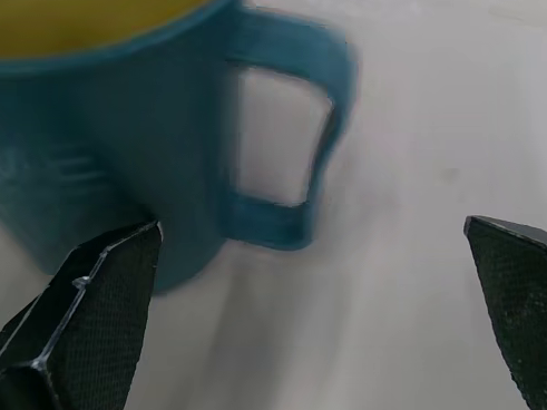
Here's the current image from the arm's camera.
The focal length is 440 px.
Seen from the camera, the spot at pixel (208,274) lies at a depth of 0.136 m.
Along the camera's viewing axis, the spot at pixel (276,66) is 0.085 m out.
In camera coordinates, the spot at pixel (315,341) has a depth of 0.129 m.
